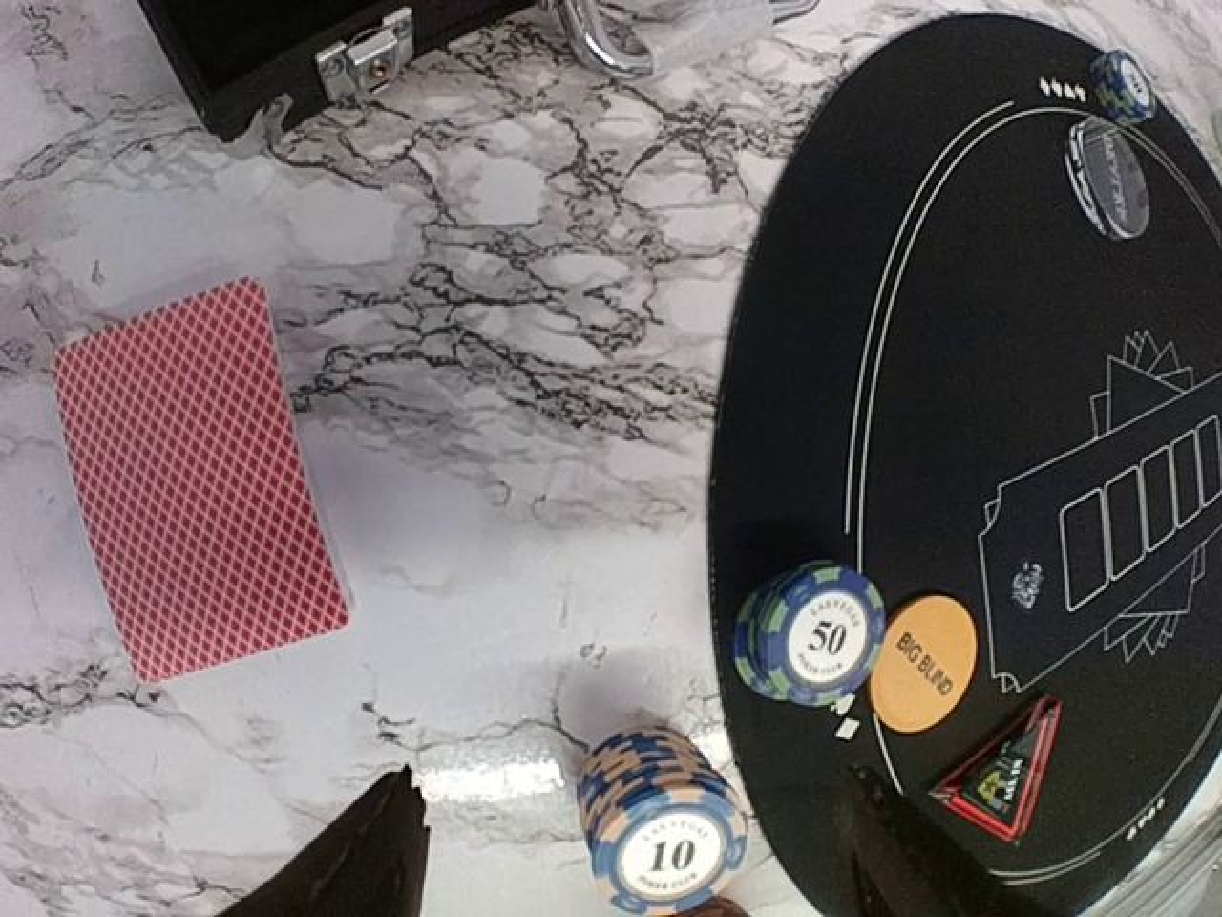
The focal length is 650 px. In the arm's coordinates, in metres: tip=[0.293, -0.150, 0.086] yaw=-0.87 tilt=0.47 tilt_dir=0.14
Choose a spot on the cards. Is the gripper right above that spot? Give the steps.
Cards: at (201, 480)
Spot straight below the gripper: (552, 657)
Offset right in the image ~ -0.087 m
Offset up in the image ~ 0.051 m
Image right, in the arm's axes = (cos(yaw), sin(yaw)) = (cos(-0.87), sin(-0.87)) = (0.645, -0.764)
Image up, in the arm's axes = (-sin(yaw), cos(yaw)) = (0.764, 0.645)
Move = offset right * image right + offset up * image up = -0.087 * (0.645, -0.764) + 0.051 * (0.764, 0.645) = (-0.017, 0.099) m
New position = tip + move = (0.293, -0.150) + (-0.017, 0.099) = (0.276, -0.051) m
Length of the move = sqrt((-0.017)**2 + 0.099**2) = 0.100 m
Lined up (within 0.02 m)? 0.100 >= 0.02, so no
